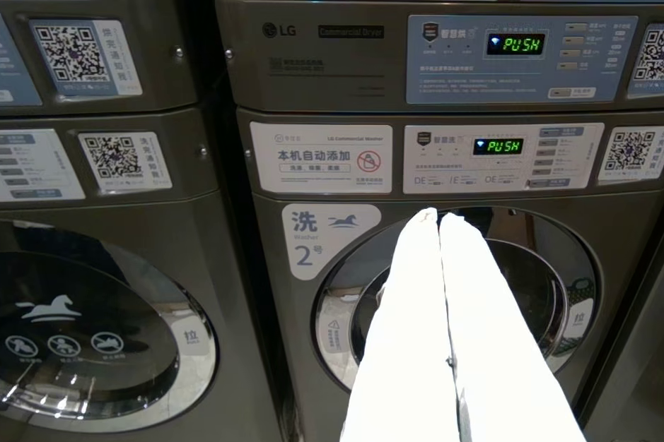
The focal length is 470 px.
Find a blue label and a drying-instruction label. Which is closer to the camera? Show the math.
Blue label: at (484, 58), depth ≈ 56.5 cm
Drying-instruction label: at (318, 159), depth ≈ 64.2 cm
Compare the depths: 56.5 < 64.2
Closer: blue label
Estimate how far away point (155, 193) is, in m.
0.665
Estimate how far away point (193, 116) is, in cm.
62.1
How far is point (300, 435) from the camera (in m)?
1.294
